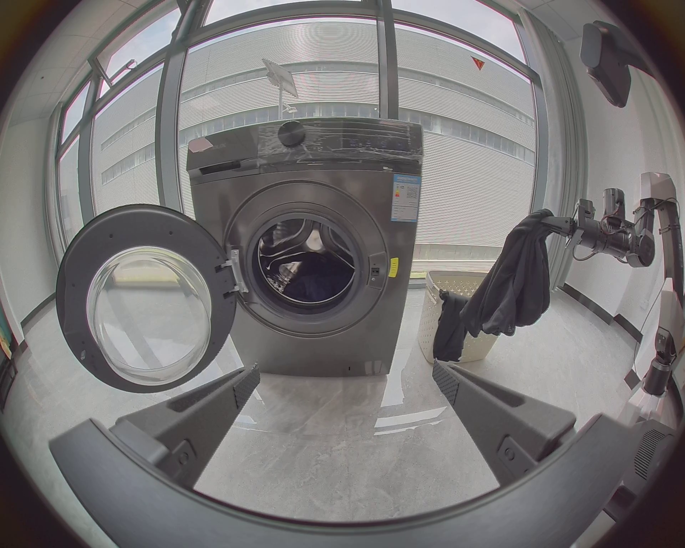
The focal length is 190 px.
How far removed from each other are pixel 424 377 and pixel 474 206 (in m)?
1.256

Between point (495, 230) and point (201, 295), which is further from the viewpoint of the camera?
point (495, 230)

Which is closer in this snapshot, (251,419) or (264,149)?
(264,149)

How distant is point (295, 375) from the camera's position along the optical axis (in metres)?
0.661

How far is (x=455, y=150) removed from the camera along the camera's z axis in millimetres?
1006

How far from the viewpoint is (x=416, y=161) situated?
36.1 centimetres

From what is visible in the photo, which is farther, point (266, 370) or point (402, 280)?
point (266, 370)

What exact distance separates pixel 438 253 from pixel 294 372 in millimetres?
1269

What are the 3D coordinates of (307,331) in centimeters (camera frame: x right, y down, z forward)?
(-11.2, 18.2, 56.7)

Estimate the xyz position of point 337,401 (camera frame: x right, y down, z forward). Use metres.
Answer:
(-0.017, 0.460, 0.585)

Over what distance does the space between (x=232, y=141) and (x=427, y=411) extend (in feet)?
3.238

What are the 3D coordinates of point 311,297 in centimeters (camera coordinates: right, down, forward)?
(-10.7, 8.3, 63.1)

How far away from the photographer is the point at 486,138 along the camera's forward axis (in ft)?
3.104

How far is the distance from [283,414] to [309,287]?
1.506 feet

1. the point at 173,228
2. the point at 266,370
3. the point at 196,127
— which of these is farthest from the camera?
the point at 196,127

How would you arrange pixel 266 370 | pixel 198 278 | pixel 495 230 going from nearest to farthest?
pixel 198 278, pixel 266 370, pixel 495 230

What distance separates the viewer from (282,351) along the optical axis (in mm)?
603

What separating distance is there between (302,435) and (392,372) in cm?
41.9

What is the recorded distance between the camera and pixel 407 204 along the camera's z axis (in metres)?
0.406

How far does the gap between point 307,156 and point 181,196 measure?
129.9 cm

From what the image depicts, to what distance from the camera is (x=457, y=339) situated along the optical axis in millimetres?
556

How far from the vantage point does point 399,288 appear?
19.73 inches

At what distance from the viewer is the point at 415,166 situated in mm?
369
